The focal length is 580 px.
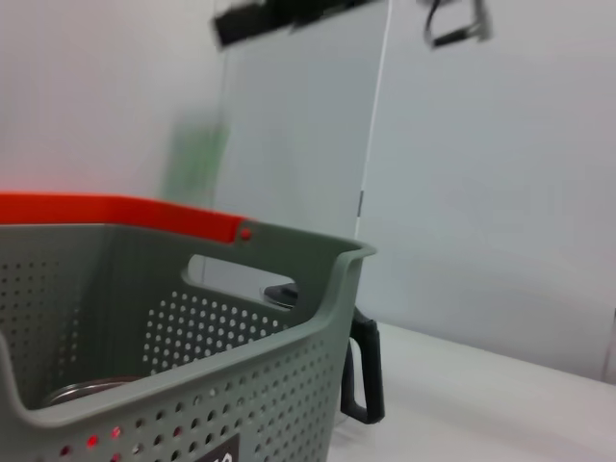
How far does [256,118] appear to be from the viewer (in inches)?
26.40

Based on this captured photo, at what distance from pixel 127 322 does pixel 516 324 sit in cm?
58.6

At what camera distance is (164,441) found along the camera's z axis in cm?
23.4

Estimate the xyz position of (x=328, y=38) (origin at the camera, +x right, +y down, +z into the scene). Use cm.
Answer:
(3.6, -25.8, 77.4)

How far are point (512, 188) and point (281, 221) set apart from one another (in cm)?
34.5

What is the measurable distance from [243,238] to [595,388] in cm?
55.9

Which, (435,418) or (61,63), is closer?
(61,63)

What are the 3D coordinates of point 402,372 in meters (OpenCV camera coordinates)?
(0.126, 0.171, 0.734)

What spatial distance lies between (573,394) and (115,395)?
68.0 centimetres

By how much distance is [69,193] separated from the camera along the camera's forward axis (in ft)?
1.53

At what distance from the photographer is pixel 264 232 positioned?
0.45 meters

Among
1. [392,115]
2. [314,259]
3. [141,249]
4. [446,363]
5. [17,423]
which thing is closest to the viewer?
[17,423]

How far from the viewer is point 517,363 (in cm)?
82.7

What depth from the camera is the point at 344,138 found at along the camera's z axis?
86.8 cm

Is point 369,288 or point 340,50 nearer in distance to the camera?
point 340,50

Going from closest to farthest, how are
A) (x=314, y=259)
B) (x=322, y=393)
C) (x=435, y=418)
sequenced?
(x=322, y=393) < (x=314, y=259) < (x=435, y=418)

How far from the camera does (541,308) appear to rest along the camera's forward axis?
842mm

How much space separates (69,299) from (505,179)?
2.049 ft

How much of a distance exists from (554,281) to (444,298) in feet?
0.52

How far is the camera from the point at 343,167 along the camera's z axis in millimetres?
883

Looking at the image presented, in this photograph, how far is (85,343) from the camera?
0.49 metres

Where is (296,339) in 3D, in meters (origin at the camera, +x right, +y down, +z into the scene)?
(-0.002, 0.052, 0.292)

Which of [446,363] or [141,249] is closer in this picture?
[141,249]
